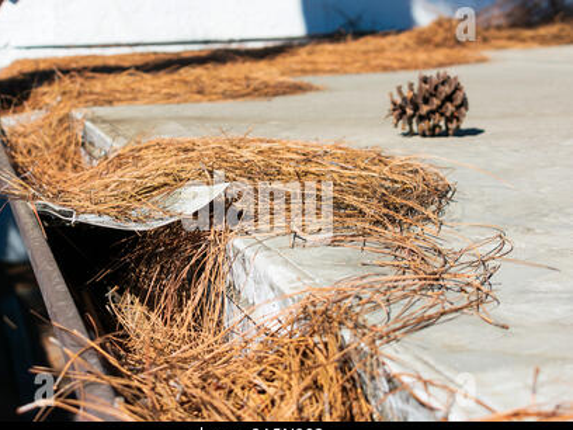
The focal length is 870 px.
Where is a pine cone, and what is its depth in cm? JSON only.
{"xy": [430, 106], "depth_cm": 106.8}
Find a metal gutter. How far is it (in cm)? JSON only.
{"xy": [58, 297], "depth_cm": 70.4}
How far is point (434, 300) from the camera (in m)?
0.613
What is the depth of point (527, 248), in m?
0.697
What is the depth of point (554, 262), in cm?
67.0
